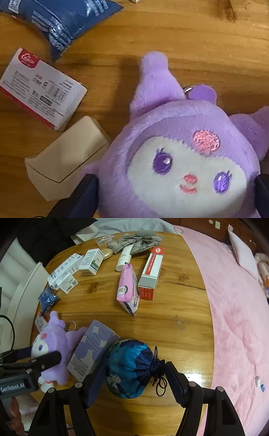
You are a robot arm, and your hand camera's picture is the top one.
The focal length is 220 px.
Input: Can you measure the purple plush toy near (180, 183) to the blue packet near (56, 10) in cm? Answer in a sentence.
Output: The purple plush toy near (180, 183) and the blue packet near (56, 10) sit about 14.7 centimeters from each other.
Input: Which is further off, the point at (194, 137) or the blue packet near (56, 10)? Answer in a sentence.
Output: From the camera's viewpoint, the farther of the point at (194, 137) and the blue packet near (56, 10) is the blue packet near (56, 10).
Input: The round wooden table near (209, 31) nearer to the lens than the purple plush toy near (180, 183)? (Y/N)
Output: N
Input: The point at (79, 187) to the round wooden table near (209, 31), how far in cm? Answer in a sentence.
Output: As the crow flies, the point at (79, 187) to the round wooden table near (209, 31) is 15.1 centimeters.
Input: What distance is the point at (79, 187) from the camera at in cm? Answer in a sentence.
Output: The estimated depth of the point at (79, 187) from the camera is 9.5 centimeters.
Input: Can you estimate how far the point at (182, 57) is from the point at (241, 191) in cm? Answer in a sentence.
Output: The straight-line distance between the point at (241, 191) and the point at (182, 57) is 11.1 centimeters.
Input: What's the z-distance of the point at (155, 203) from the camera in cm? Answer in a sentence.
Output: From the lens, the point at (155, 203) is about 9.0 centimeters away.
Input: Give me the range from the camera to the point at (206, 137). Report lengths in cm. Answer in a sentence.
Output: The camera is separated from the point at (206, 137) by 9.7 centimeters.
